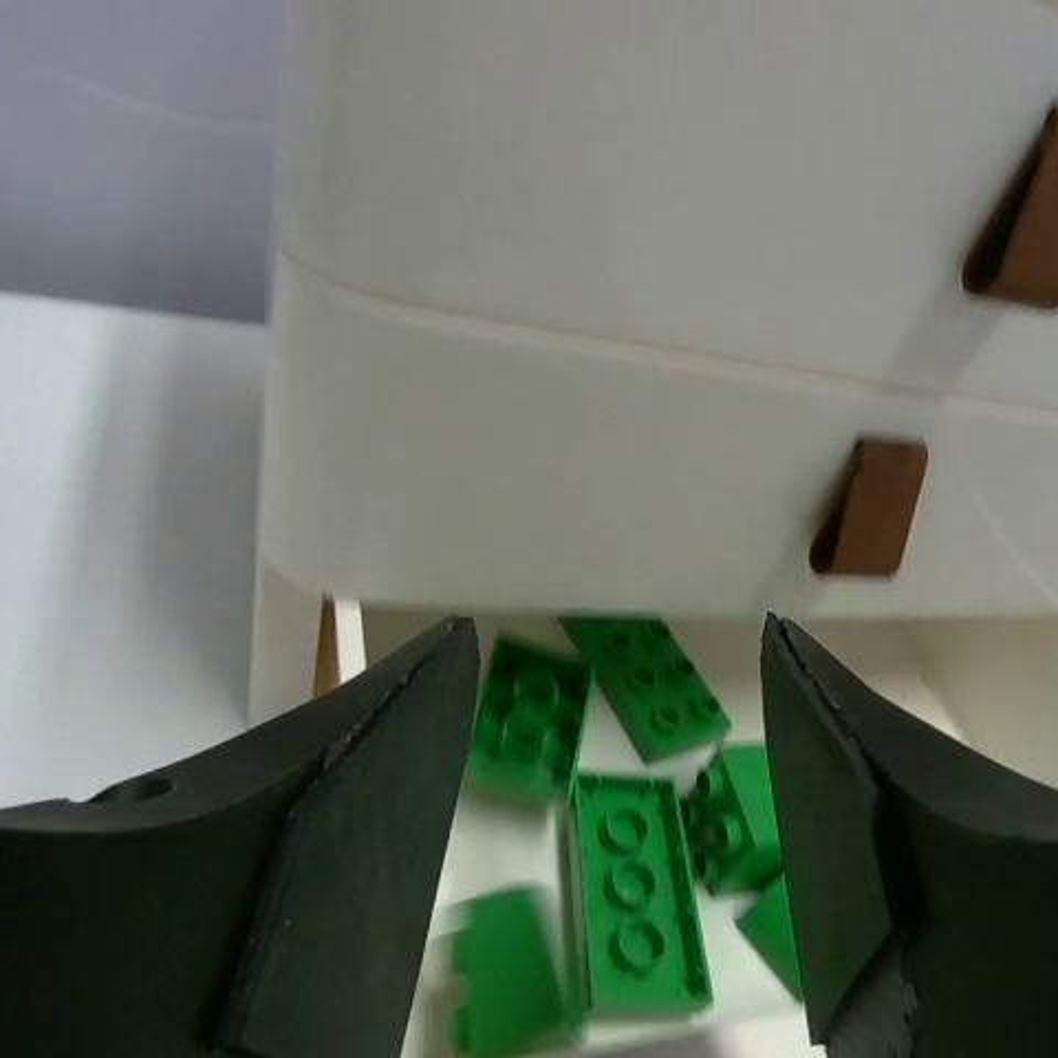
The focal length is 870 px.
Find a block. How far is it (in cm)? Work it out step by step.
Location: (728, 810)
Endpoints: (720, 750), (740, 892)
Span in pixels = √((740 - 720)² + (892 - 750)²) = 143 px
Real span ≈ 4.0 cm
Distance from the camera = focal length · real span / span in pixels = 870 · 4.0 / 143 = 24.3 cm
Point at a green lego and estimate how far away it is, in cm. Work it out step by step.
Location: (668, 710)
Endpoints: (608, 698), (684, 653)
Span in pixels = √((684 - 608)² + (698 - 653)²) = 88 px
Real span ≈ 3.0 cm
Distance from the camera = focal length · real span / span in pixels = 870 · 3.0 / 88 = 29.7 cm
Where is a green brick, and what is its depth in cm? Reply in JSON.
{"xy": [768, 924], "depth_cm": 23.5}
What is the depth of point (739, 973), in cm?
23.8
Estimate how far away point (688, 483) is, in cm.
19.6
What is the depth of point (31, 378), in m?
0.32
